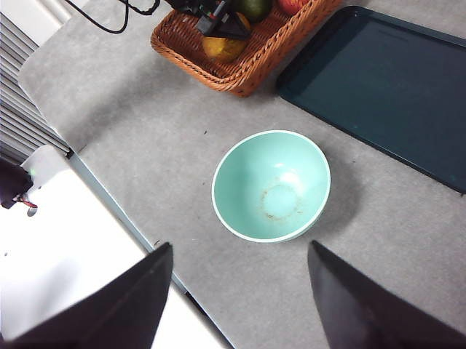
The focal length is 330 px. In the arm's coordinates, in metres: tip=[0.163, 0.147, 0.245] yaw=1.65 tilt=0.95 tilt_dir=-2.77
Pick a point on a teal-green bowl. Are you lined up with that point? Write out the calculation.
Teal-green bowl: at (271, 185)
Spot straight below the gripper: (324, 319)
Error right in the image ≈ -0.043 m
Error up in the image ≈ 0.142 m
Image right, in the arm's axes = (cos(yaw), sin(yaw)) = (cos(1.65), sin(1.65)) = (-0.079, 0.997)
Image up, in the arm's axes = (-sin(yaw), cos(yaw)) = (-0.997, -0.079)
Move = error right * image right + error up * image up = -0.043 * (-0.079, 0.997) + 0.142 * (-0.997, -0.079) = (-0.138, -0.054) m
New position = tip + move = (0.163, 0.147) + (-0.138, -0.054) = (0.025, 0.093) m
Distance to move = sqrt((-0.138)^2 + (-0.054)^2) = 0.148 m
Lined up (within 0.02 m)? 0.148 >= 0.02, so no
